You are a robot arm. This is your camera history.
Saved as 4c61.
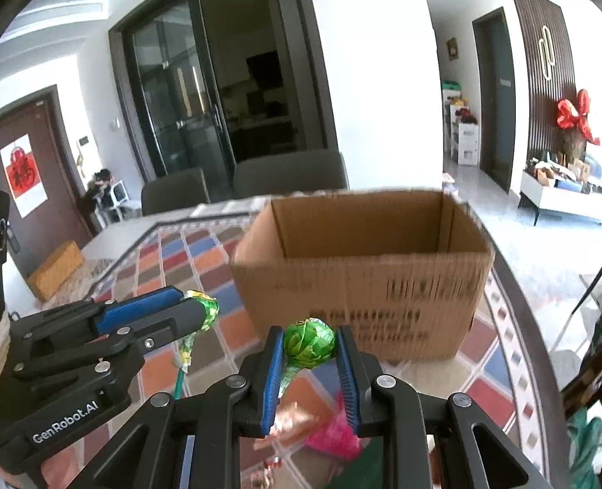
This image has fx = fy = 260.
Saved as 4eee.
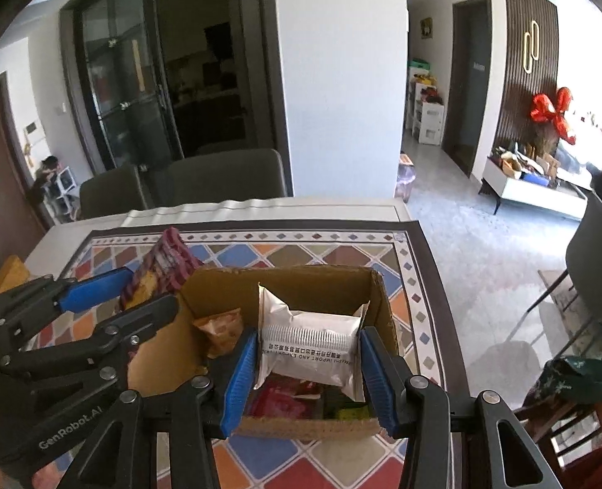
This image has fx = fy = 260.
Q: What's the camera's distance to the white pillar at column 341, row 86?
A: about 106.3 centimeters
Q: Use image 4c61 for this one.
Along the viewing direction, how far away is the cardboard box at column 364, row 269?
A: about 19.1 centimeters
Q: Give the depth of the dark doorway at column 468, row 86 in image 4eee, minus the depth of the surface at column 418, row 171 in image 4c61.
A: 73.7 centimeters
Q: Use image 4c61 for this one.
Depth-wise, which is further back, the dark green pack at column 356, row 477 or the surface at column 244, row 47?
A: the surface at column 244, row 47
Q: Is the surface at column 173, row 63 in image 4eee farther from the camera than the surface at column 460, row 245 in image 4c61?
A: yes
